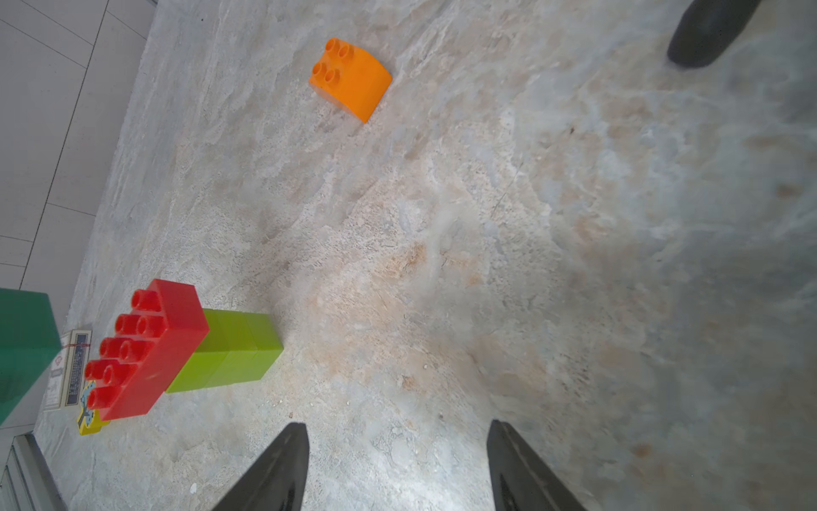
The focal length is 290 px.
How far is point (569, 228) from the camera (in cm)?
12.5
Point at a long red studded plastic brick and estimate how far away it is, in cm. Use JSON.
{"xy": [163, 331], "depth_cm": 12.7}
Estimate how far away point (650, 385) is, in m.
0.10
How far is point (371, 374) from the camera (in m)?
0.16
